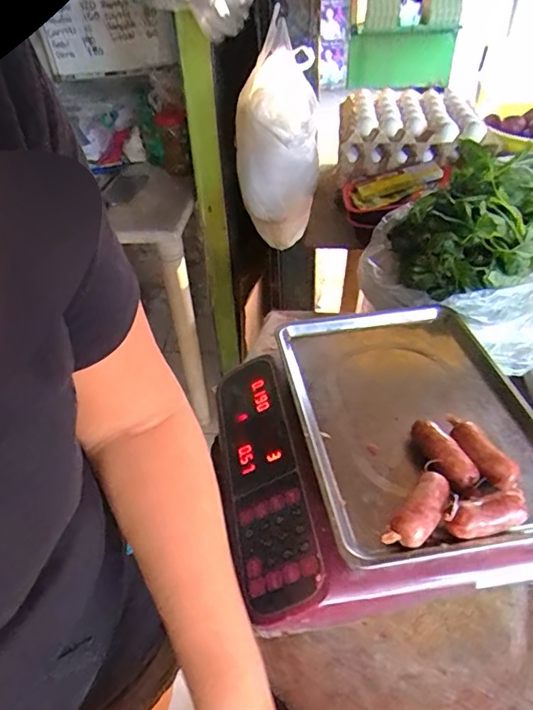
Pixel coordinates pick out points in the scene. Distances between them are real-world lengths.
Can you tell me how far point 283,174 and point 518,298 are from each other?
1.721 ft

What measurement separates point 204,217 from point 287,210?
37.6 cm

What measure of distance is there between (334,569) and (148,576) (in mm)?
179

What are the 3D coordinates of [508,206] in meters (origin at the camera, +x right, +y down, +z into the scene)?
(0.333, -0.205, 0.710)

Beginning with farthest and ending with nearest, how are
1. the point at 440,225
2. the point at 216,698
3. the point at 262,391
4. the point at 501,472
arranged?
the point at 440,225 → the point at 262,391 → the point at 501,472 → the point at 216,698

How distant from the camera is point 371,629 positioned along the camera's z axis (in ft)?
1.613

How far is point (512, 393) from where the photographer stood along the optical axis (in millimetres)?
556

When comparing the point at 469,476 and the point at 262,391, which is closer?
the point at 469,476

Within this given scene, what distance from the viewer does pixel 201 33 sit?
108.2 centimetres

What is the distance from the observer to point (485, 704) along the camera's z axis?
450 mm

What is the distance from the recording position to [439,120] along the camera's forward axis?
980 mm

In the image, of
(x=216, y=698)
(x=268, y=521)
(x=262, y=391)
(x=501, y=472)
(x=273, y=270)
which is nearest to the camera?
(x=216, y=698)

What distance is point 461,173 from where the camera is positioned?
740 mm

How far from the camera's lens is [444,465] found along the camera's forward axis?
470 mm

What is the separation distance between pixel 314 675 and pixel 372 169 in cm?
84.4

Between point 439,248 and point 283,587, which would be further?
point 439,248

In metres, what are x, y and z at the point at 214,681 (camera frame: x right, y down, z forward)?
(-0.031, 0.196, 0.313)

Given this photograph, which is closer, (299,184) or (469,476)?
(469,476)

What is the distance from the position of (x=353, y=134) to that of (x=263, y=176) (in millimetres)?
191

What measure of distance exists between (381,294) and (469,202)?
0.170 metres

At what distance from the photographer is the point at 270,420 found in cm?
59.9

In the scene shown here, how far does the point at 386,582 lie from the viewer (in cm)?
44.6

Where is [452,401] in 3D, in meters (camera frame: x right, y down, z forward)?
(0.200, 0.050, 0.560)
